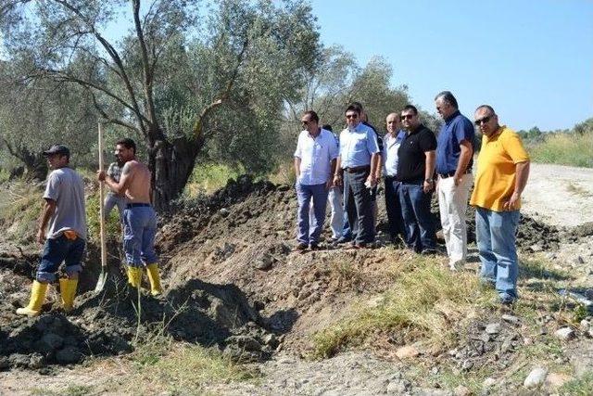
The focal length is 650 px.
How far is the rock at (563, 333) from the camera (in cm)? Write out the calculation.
Edge pixels: (554, 334), (575, 333)
Actual size ≈ 16.7 cm
Apparent size = √((575 − 554)² + (334 − 333)²) = 21 px
Distance = focal length × actual size ÷ apparent size = 650 × 16.7 ÷ 21 = 516.9 cm
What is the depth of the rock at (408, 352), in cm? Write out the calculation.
Edge pixels: (395, 353), (419, 351)
Actual size ≈ 21.1 cm
Apparent size = √((419 − 395)² + (353 − 351)²) = 24 px
Distance = focal length × actual size ÷ apparent size = 650 × 21.1 ÷ 24 = 571.5 cm
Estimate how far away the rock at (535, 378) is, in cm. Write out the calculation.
Edge pixels: (542, 367), (527, 388)
Actual size ≈ 18.3 cm
Apparent size = √((542 − 527)² + (388 − 367)²) = 26 px
Distance = focal length × actual size ÷ apparent size = 650 × 18.3 ÷ 26 = 457.5 cm
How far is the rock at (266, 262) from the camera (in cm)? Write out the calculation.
Edge pixels: (255, 261), (274, 261)
Actual size ≈ 25.5 cm
Apparent size = 274 − 255 = 19 px
Distance = focal length × actual size ÷ apparent size = 650 × 25.5 ÷ 19 = 872.4 cm
